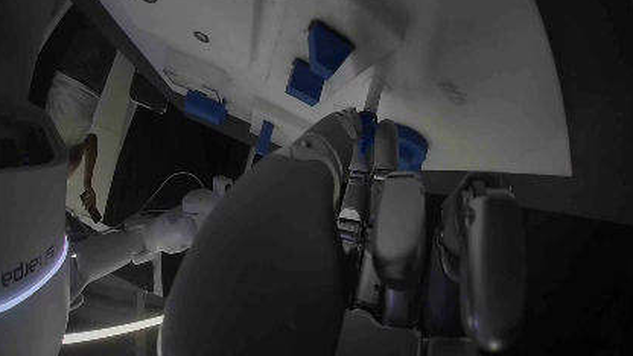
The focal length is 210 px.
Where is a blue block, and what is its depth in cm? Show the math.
Position in the image: (327, 49)
Endpoints: (309, 42), (341, 63)
Size in pixels = sqrt((341 - 309)**2 + (63 - 42)**2) = 38 px
Physical size ~ 1.7 cm
Depth = focal length * physical size / size in pixels = 210 * 1.7 / 38 = 9.4 cm
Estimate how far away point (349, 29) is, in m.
0.085
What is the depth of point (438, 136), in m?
0.154
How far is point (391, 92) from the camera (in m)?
0.132
